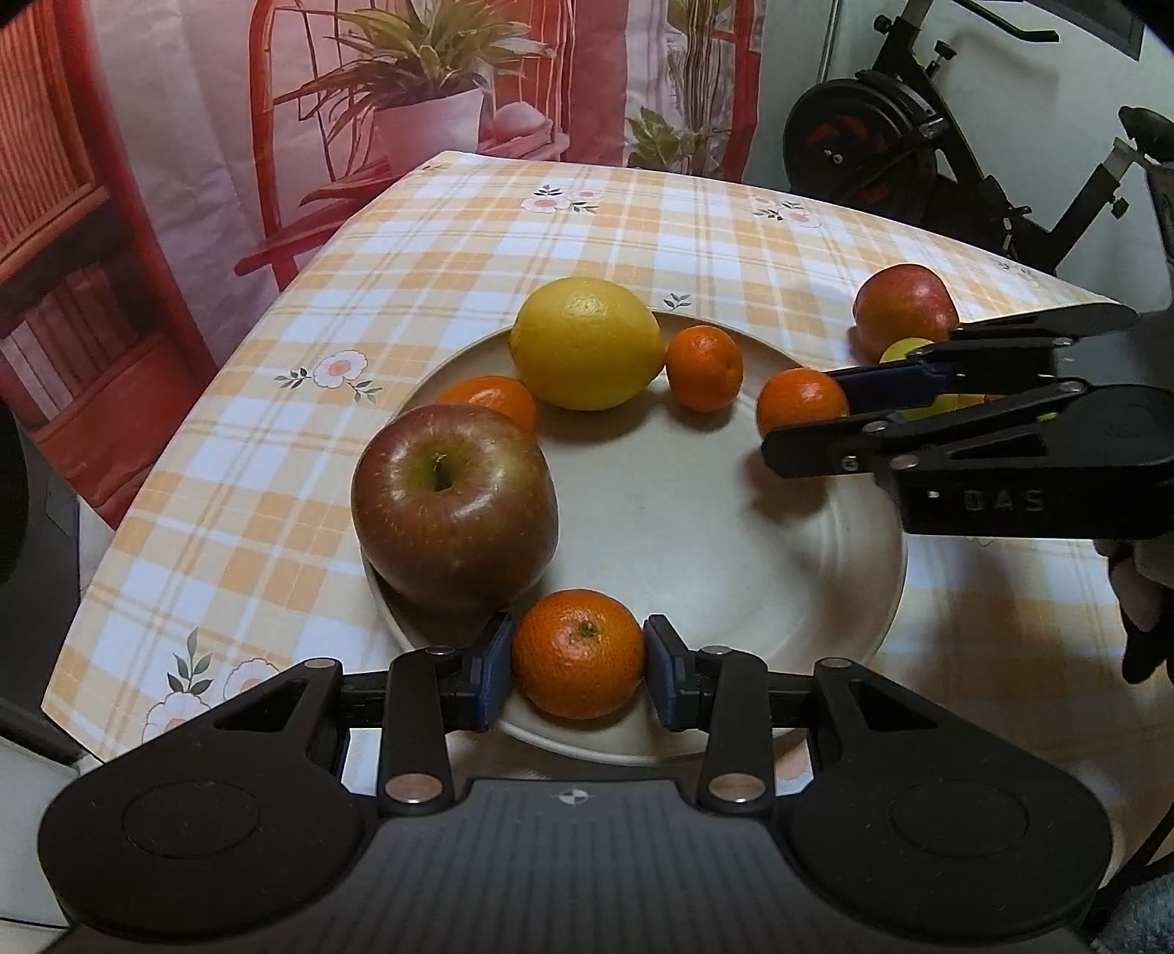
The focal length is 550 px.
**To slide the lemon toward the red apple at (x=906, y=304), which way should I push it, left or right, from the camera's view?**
right

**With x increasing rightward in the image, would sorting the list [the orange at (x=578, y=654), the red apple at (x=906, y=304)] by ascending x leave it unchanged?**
yes

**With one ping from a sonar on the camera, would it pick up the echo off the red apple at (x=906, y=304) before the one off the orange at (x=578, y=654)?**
no

